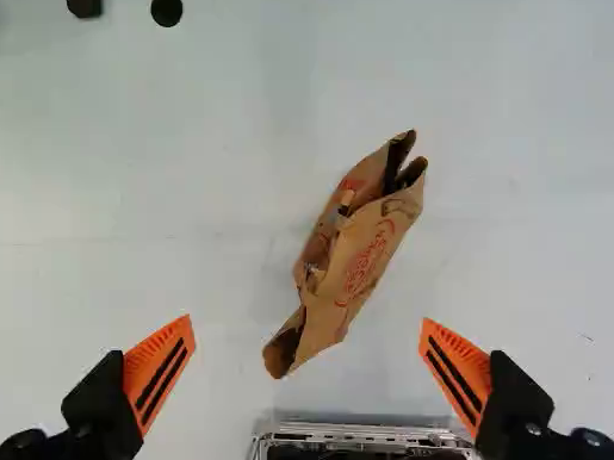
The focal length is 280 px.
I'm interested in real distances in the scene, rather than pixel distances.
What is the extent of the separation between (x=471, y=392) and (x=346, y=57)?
71.8cm

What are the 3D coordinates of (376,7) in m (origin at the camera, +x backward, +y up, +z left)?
(-0.662, 0.472, -0.148)

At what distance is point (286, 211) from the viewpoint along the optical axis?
2.281ft

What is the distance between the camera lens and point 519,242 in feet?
2.218

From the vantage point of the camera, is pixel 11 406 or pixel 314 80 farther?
pixel 11 406

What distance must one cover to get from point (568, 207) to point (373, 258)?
0.517 meters

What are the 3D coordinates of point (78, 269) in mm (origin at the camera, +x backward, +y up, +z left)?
(-726, -104, 587)

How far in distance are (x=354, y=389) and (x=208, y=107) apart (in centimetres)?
78.1

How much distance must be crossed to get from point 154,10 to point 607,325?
131.3 centimetres

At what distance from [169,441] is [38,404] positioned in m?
0.395

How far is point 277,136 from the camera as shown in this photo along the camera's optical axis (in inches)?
26.98

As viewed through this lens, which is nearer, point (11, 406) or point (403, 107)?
point (403, 107)

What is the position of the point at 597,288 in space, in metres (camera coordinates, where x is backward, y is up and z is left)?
(-0.673, -0.145, -0.720)

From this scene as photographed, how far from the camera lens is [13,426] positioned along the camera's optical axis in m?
0.766

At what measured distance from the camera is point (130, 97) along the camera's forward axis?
2.269 ft

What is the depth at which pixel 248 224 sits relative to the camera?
2.300 ft

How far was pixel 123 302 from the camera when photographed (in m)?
0.727

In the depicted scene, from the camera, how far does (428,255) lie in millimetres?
688

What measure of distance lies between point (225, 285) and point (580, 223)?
2.849ft

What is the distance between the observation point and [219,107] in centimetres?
68.6
